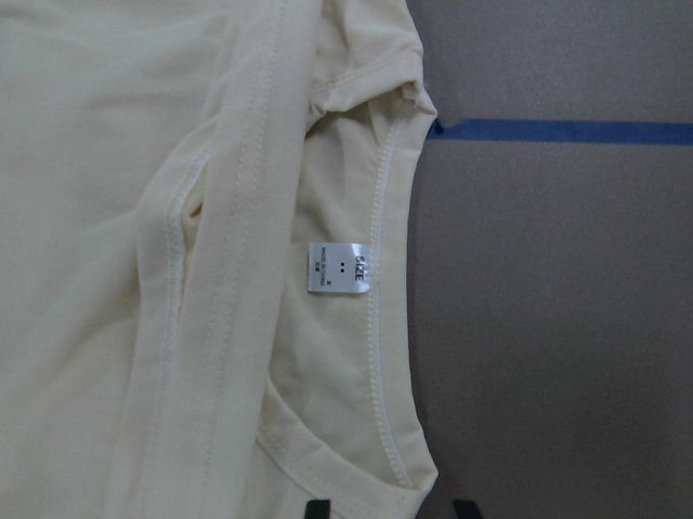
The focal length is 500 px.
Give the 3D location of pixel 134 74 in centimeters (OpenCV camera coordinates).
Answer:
(-10.0, -8.6, 23.4)

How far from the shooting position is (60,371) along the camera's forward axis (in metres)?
0.205

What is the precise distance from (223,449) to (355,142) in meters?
0.134

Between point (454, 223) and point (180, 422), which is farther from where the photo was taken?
point (454, 223)

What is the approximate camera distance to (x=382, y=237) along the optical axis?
0.206 m

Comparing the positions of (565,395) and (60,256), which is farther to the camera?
(60,256)

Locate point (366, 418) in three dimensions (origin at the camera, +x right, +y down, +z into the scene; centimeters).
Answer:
(0.7, 6.1, 19.0)

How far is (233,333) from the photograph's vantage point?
19.3cm

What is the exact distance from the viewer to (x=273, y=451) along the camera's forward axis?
194 mm

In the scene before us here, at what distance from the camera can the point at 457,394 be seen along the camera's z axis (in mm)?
196

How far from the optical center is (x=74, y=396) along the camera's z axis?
0.202 m

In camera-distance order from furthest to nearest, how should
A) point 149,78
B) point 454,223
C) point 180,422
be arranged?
point 149,78, point 454,223, point 180,422

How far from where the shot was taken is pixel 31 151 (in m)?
0.228

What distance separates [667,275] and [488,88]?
0.107 metres

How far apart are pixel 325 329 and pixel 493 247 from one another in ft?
0.252

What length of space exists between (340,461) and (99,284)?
12.3cm

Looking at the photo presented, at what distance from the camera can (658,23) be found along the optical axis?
0.219 meters

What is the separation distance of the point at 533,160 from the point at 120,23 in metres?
0.207

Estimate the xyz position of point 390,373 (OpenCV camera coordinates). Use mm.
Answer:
(16, 44, 191)

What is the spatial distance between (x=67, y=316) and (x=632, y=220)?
237 millimetres

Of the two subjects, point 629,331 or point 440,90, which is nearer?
point 629,331

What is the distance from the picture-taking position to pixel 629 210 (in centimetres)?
20.5

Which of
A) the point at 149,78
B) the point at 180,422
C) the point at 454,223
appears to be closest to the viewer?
the point at 180,422
